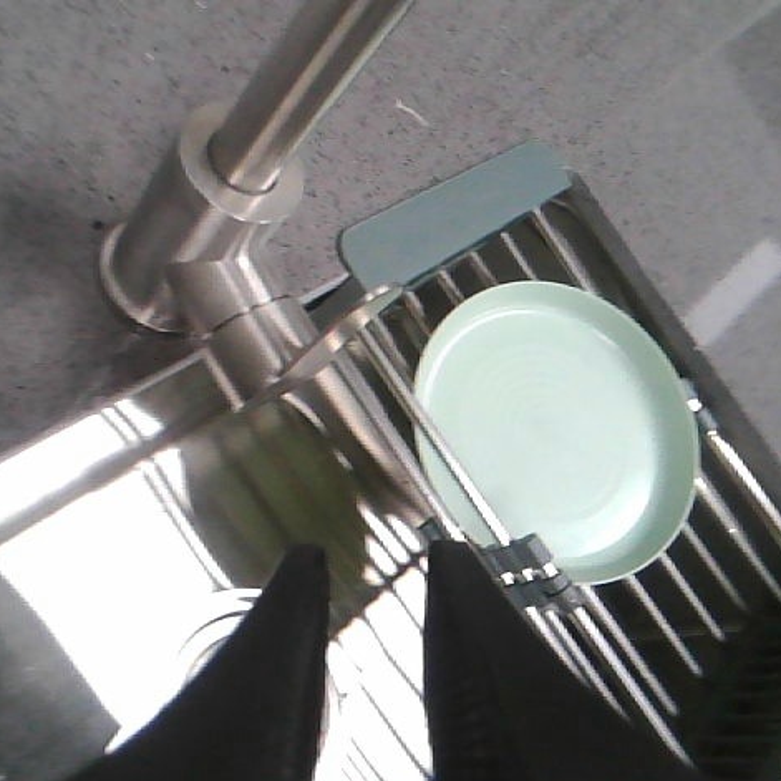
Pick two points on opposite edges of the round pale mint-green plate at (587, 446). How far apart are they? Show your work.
Real size ≈ 17.7 cm
Endpoints: (483, 292), (660, 553)
Apparent size = sqrt((660 - 483)^2 + (553 - 292)^2) = 315 px
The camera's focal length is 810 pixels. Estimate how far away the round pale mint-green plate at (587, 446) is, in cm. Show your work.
Depth = focal length * real size / apparent size = 810 * 17.7 / 315 = 45.5 cm
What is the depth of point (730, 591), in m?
0.50
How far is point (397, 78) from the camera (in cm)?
44.9
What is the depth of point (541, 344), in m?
0.49
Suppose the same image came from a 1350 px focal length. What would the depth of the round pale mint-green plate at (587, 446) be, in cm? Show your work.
Depth = focal length * real size / apparent size = 1350 * 17.7 / 315 = 75.9 cm
